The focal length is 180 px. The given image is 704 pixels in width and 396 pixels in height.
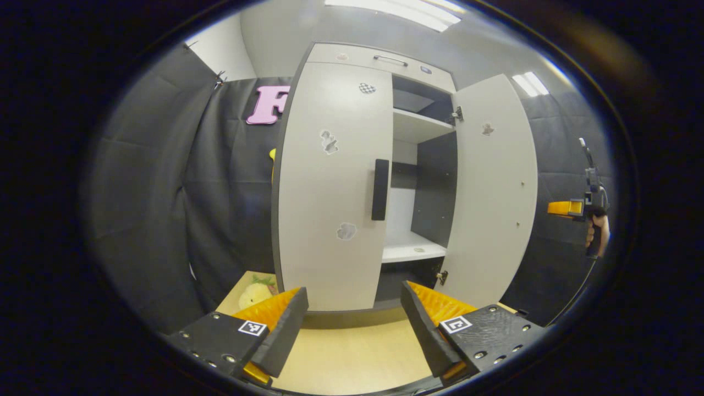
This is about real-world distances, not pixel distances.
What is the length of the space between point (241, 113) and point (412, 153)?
100.7cm

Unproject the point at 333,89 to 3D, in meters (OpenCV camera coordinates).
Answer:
(-0.044, -0.328, 0.372)

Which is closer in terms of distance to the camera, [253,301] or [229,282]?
[253,301]

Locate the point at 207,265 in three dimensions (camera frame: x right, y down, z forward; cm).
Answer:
(-88.0, 45.3, 73.9)

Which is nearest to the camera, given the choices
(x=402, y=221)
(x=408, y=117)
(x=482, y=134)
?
(x=482, y=134)

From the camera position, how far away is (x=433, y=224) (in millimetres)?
607

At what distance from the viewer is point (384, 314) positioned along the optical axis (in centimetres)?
56.0

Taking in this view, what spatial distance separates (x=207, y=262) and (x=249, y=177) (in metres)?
0.660

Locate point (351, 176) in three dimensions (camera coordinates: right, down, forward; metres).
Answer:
(0.002, -0.065, 0.406)

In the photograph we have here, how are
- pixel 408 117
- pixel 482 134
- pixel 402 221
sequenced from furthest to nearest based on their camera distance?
pixel 402 221
pixel 408 117
pixel 482 134

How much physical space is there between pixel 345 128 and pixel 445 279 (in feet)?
1.954

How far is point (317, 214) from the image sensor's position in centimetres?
40.0

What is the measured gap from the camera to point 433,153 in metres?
0.615

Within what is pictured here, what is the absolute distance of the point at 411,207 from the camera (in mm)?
772

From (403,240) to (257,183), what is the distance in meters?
0.779

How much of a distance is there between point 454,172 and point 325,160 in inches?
16.28

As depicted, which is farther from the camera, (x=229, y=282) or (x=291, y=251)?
(x=229, y=282)

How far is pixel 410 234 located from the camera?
697mm

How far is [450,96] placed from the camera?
1.478 ft

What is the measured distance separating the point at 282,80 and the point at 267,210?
1009mm

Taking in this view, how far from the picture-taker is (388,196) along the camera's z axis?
40.9cm

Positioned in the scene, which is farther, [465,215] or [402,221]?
[402,221]

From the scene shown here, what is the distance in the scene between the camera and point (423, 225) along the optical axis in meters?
0.671
